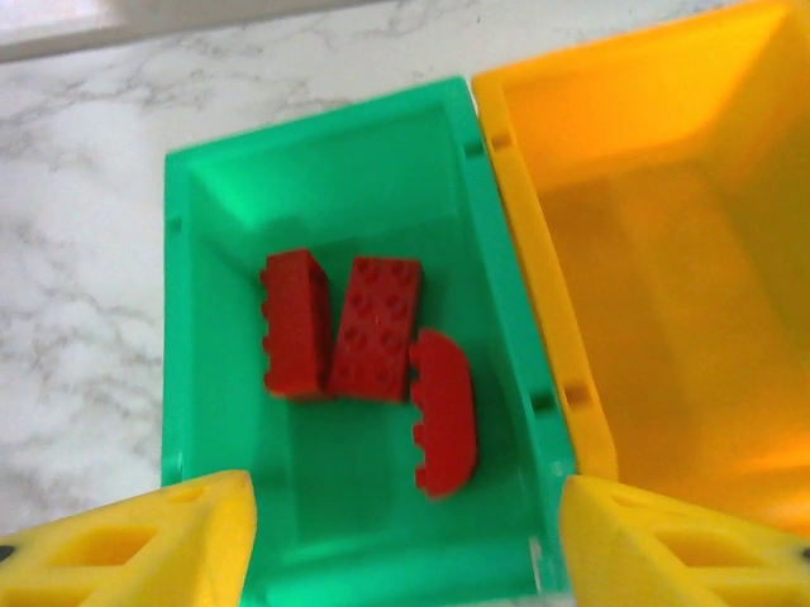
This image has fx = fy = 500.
Where is the yellow bin near [651, 151] relative to the red lego near [370, 359] in the image, left or right?
=> right
Quick check: does the small red studded plastic brick near [296, 344] need to move right to match the stationary gripper's horizontal position? Write 1 for yes and 0 for no.
=> 1
Which way in the image, up or down, should the robot move the yellow bin near [651, 151] to put it at the small red studded plastic brick near [296, 344]?
=> down
I need the image direction: is the red lego near [370, 359] up or down from the yellow bin near [651, 151] in this shot?
=> down
